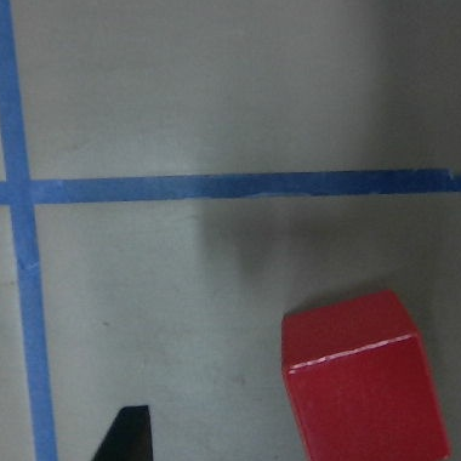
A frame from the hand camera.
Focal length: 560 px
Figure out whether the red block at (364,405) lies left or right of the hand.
right
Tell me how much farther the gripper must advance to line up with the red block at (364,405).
roughly 0.031 metres
